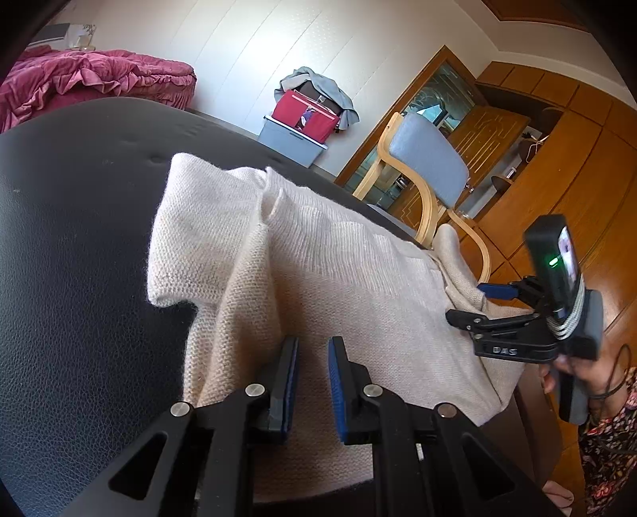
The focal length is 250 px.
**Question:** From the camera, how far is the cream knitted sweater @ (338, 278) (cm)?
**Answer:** 16.5cm

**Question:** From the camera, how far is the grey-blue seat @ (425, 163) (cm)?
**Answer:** 76.7cm

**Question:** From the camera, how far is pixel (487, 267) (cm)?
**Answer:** 78.1cm

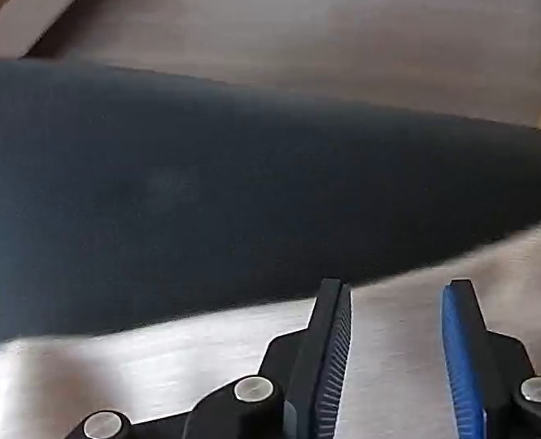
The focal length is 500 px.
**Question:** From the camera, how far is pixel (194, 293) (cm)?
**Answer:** 16.1cm

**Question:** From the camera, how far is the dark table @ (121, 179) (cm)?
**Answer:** 19.6cm

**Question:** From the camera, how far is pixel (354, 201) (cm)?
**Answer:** 17.4cm

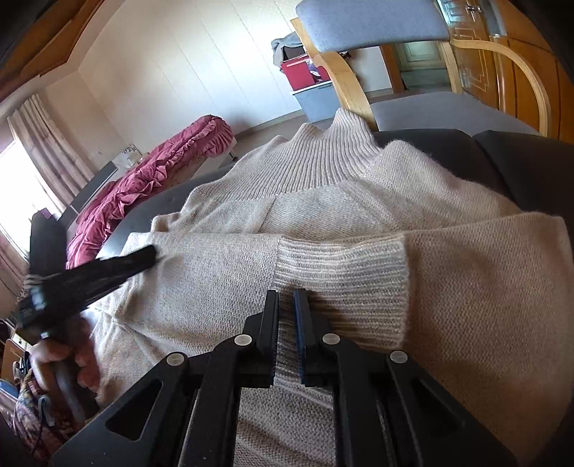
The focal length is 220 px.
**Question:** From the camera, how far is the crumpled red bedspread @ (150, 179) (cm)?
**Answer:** 105.9cm

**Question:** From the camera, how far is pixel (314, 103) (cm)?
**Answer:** 168.0cm

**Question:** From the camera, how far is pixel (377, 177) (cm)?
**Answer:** 15.8cm

